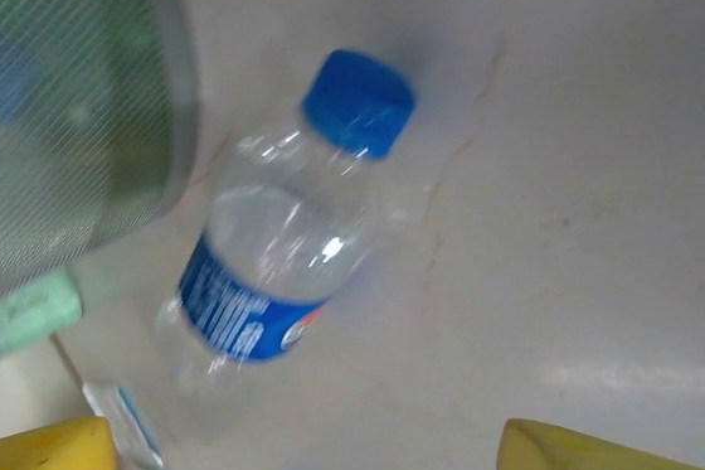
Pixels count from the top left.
How wide should I open the fingers to get around the blue cap at x=359, y=101? [cm] Format: JSON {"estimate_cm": 2.9}
